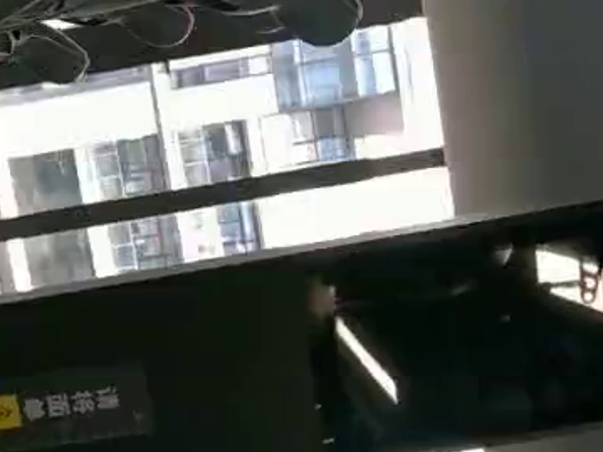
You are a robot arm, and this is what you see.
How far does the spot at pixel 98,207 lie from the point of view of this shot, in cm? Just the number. 243.0
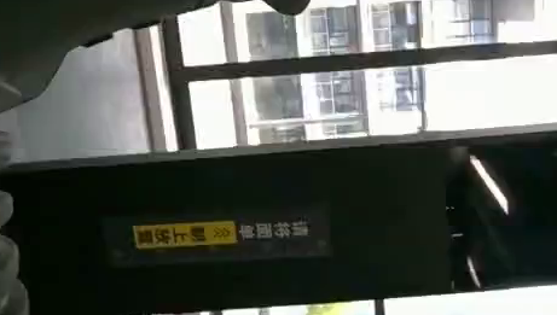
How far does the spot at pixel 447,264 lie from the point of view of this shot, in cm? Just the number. 44.9
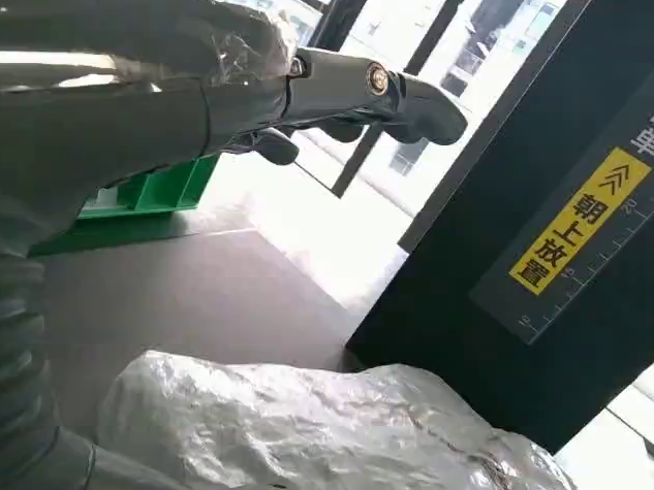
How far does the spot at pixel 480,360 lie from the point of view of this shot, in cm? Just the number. 27.7
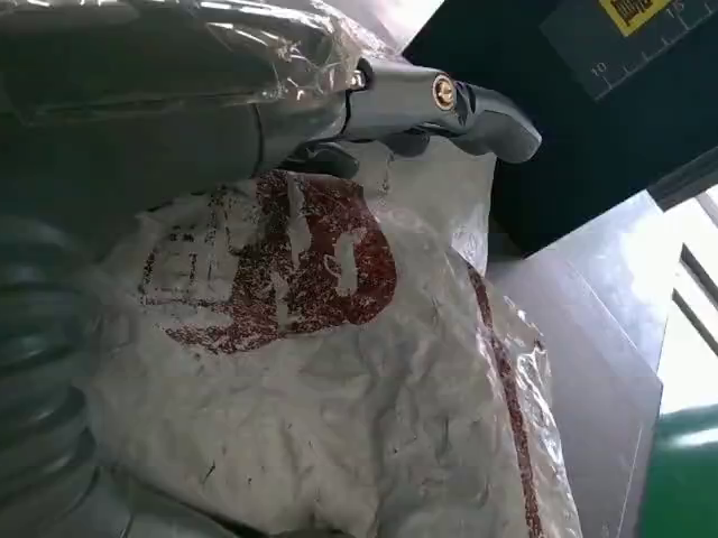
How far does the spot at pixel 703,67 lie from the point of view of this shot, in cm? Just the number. 19.9
